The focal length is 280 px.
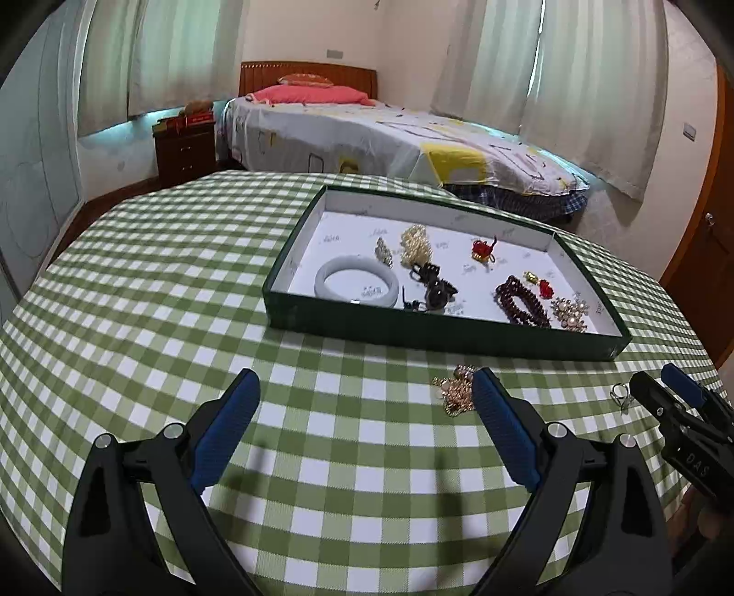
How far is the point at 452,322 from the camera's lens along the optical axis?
17.3 cm

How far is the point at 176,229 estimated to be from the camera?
11.18 inches

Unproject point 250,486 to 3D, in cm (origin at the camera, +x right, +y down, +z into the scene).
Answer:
(-5.8, 9.5, 10.9)

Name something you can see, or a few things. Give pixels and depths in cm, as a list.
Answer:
- dark wood nightstand [186, 147]: 144.1 cm
- shallow dark green tray [413, 333]: 18.3 cm
- green-checked table [138, 284]: 20.2 cm

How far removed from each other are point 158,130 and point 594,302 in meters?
2.196

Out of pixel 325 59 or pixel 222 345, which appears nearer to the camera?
pixel 222 345

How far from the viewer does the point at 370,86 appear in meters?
2.239

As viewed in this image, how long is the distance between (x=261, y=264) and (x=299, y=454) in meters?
0.175

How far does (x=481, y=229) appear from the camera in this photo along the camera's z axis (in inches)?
13.49

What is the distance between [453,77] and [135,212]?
7.136 ft

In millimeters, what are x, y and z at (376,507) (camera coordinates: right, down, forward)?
(5, 104, 111)

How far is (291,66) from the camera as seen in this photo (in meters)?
1.725

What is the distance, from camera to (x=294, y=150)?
0.877 metres

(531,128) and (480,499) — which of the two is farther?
(531,128)

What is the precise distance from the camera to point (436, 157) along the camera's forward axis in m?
0.510

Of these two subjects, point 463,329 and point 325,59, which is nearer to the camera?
point 463,329

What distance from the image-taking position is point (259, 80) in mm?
1655

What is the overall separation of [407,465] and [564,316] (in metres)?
0.216
